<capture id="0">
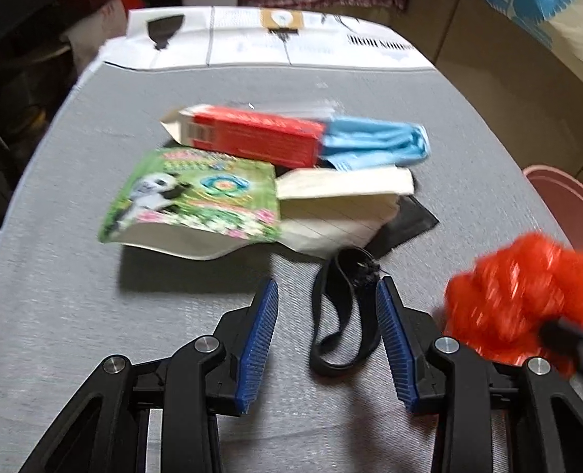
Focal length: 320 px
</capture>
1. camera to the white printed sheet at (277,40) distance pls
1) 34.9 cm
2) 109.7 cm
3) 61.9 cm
1
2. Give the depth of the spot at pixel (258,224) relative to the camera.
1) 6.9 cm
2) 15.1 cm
2
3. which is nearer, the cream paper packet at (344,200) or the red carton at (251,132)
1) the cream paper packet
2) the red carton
1
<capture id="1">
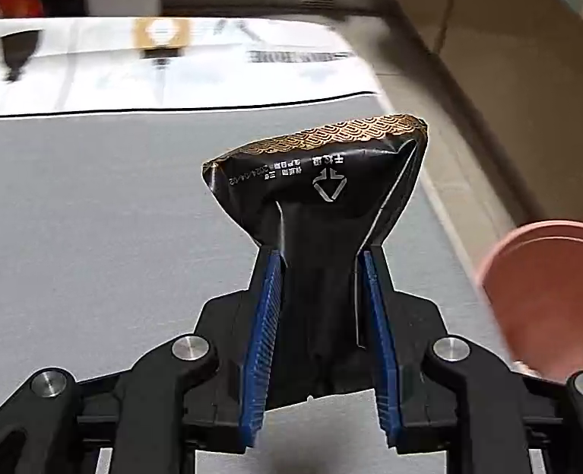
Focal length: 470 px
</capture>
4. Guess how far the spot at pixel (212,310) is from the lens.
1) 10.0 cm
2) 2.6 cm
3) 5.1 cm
1
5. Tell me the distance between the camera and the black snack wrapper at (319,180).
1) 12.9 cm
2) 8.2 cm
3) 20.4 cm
1
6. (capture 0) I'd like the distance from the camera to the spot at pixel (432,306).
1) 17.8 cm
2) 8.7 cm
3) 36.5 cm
1
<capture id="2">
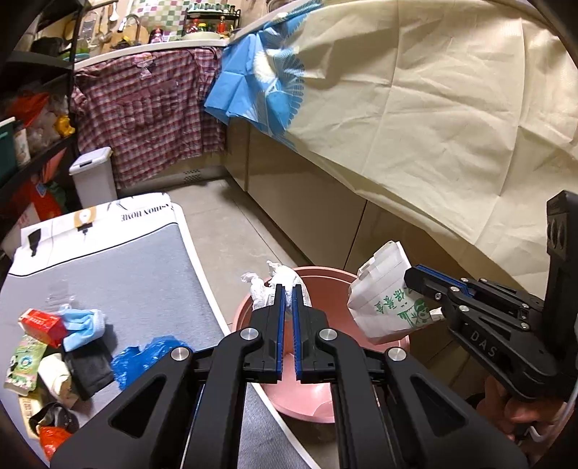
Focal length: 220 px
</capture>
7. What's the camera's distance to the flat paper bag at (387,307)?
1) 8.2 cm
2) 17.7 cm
2
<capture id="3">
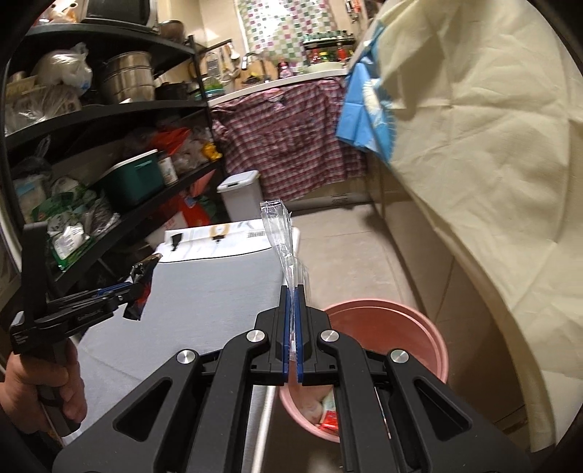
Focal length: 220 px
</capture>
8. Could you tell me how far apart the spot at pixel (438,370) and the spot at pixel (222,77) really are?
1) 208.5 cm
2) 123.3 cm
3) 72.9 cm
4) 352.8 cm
1
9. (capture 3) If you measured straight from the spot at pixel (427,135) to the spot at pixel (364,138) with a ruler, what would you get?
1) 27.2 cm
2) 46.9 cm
2
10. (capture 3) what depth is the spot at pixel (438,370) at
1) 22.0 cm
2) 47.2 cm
1
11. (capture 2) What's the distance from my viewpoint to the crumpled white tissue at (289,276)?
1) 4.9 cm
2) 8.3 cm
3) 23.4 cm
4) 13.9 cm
4
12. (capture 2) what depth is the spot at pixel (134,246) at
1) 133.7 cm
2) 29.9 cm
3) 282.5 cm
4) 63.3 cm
2
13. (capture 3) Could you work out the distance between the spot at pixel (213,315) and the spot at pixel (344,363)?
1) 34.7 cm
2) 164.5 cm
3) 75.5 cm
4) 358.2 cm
1
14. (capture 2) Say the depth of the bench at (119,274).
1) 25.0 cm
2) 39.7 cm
1
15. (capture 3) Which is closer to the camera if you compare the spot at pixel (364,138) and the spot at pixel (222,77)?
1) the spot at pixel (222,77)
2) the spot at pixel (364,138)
2
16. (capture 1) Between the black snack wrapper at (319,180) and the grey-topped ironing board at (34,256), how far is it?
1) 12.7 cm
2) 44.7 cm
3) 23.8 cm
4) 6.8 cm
3
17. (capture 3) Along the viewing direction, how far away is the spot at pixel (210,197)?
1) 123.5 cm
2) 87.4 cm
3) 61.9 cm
1
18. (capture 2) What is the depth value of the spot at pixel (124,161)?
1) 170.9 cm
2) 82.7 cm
2
